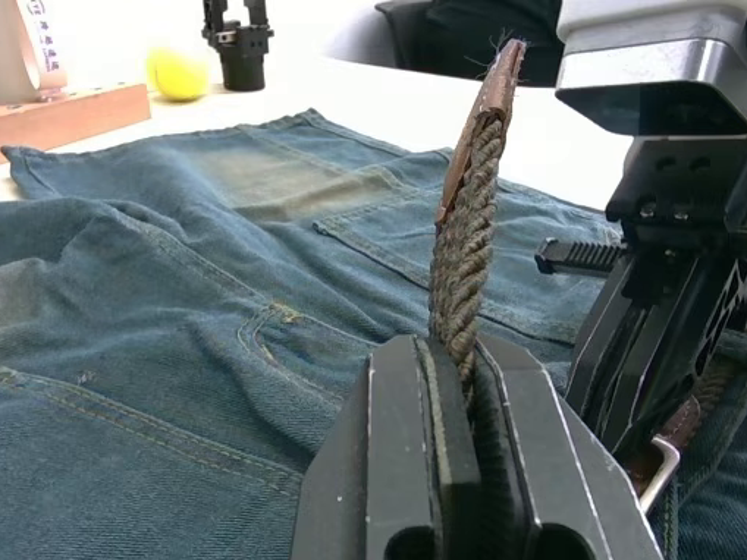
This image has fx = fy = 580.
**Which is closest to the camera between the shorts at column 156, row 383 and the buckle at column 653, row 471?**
the buckle

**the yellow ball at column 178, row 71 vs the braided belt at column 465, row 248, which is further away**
the yellow ball

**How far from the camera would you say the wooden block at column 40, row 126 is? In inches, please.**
about 18.9 inches

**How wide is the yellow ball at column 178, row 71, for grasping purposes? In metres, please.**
about 0.063 metres

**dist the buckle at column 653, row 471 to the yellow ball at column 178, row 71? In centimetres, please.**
about 64.1 centimetres

